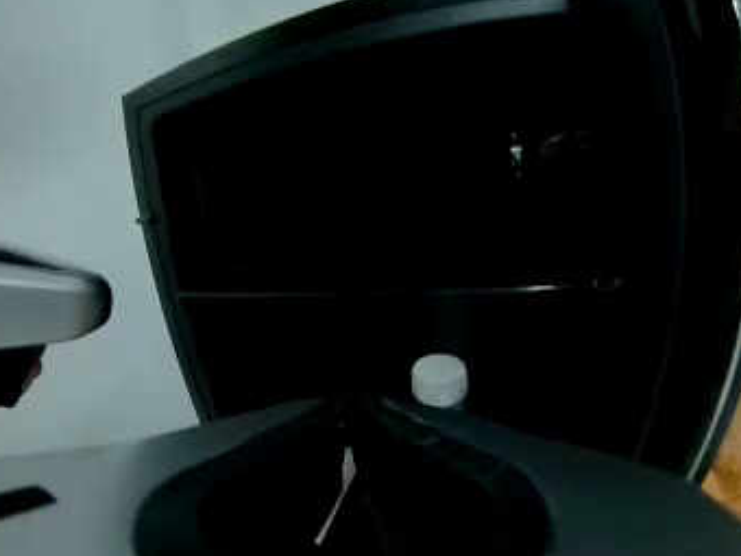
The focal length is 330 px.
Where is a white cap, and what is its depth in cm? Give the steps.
Location: (439, 382)
Endpoints: (410, 381), (467, 381)
Size in the image = 467 - 410 = 57 px
Actual size ≈ 4.1 cm
Distance = focal length · actual size / size in the image = 330 · 4.1 / 57 = 23.7 cm
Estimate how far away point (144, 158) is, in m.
0.242
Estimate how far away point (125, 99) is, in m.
0.238
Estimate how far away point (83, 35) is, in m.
0.452
